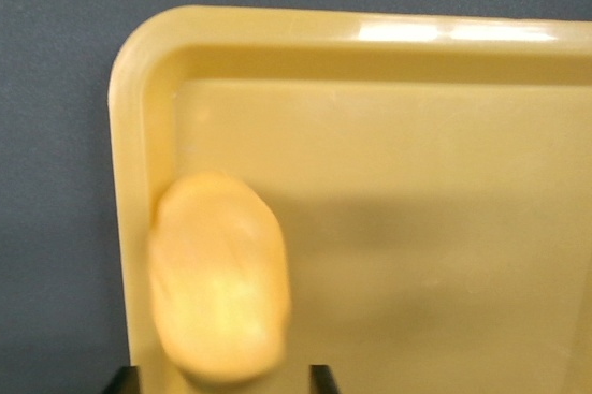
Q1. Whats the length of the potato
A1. Maybe 3.5 in.

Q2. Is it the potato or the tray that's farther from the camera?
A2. The tray is the farther one.

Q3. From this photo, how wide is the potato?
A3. Probably around 2.1 in.

